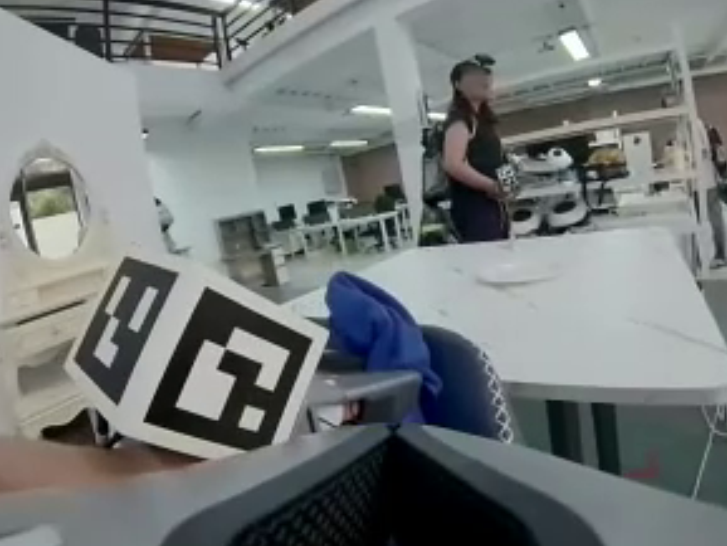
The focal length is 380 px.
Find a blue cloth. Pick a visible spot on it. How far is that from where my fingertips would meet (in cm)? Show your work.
Where the fingertips would meet: pixel (375, 432), depth ~ 10.7 cm
Blue cloth: pixel (371, 325), depth ~ 27.2 cm
Ahead = object depth - fingertip depth = 27.2 - 10.7 = 16.5 cm
Right of the fingertips ~ -1.3 cm
Down from the fingertips ~ 0.0 cm
Straight-line distance = sqrt(ahead**2 + right**2 + down**2) = sqrt(16.5**2 + (-1.3)**2 + 0.0**2) = 16.6 cm
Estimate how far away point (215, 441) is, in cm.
12.5
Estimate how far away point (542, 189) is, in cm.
273.0
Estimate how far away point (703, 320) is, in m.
0.32
